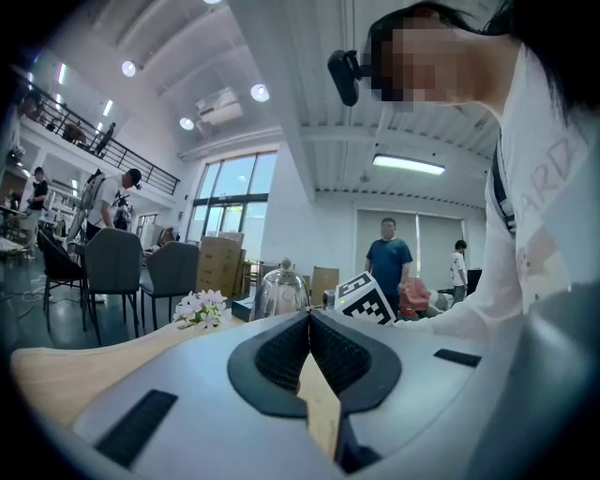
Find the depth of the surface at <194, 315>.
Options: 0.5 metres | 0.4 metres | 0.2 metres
0.4 metres
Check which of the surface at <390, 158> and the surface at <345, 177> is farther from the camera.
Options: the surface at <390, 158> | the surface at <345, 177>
the surface at <345, 177>
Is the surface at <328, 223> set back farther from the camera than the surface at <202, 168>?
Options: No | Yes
No
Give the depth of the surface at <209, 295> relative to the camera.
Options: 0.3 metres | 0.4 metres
0.4 metres
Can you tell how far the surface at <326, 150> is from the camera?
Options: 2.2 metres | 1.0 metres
2.2 metres
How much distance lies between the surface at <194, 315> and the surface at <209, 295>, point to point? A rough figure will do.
0.1 metres
